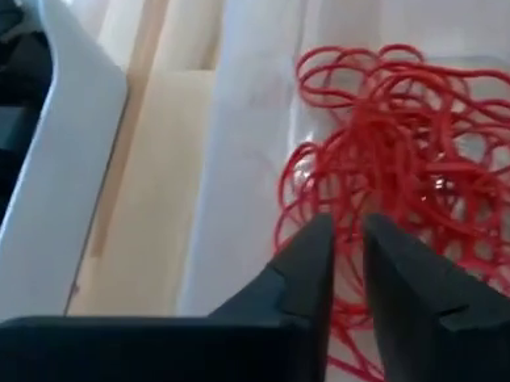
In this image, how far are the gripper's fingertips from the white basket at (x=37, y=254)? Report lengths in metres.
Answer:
0.158
